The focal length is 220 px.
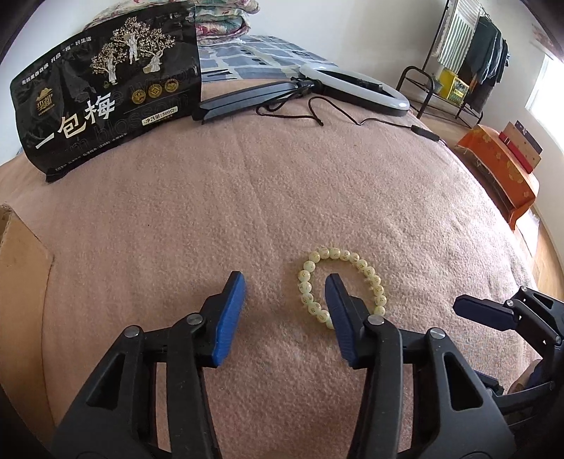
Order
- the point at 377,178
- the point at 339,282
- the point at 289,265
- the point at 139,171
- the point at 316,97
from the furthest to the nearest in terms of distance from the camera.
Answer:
1. the point at 316,97
2. the point at 377,178
3. the point at 139,171
4. the point at 289,265
5. the point at 339,282

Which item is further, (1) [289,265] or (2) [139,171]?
(2) [139,171]

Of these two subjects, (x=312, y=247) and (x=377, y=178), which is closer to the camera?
(x=312, y=247)

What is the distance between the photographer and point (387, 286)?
5.42 inches

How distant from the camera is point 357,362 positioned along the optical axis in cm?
6.1

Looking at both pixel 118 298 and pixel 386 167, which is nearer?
pixel 118 298

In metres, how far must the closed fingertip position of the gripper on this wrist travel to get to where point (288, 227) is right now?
0.040

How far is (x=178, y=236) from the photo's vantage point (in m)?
0.138

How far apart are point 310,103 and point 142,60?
24.3 cm

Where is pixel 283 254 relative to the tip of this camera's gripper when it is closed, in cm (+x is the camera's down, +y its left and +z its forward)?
(-1.4, -0.1, 1.2)

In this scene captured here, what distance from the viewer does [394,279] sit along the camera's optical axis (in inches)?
5.58

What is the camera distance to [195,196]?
160mm

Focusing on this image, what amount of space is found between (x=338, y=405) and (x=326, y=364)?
0.029m

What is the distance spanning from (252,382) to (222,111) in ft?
0.830

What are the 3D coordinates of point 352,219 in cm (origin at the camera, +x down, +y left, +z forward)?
(-0.3, -5.6, 16.9)

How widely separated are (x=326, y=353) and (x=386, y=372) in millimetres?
67

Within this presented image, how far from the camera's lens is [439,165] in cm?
26.2

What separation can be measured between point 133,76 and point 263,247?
226mm

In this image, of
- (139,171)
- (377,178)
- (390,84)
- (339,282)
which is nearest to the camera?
(339,282)

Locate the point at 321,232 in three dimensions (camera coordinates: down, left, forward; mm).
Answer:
(7, -28, 157)

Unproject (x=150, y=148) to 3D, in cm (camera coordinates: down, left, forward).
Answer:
(-7.8, 13.9, 18.8)

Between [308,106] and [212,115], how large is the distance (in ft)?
0.480

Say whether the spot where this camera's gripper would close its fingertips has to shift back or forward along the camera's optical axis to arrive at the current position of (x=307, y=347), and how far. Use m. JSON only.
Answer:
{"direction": "back", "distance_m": 0.022}

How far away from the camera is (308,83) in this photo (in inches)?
11.93

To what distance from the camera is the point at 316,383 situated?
0.315ft

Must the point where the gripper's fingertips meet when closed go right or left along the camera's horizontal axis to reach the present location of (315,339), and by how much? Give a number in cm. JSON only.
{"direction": "right", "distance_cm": 1.9}

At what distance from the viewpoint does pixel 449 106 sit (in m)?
1.750
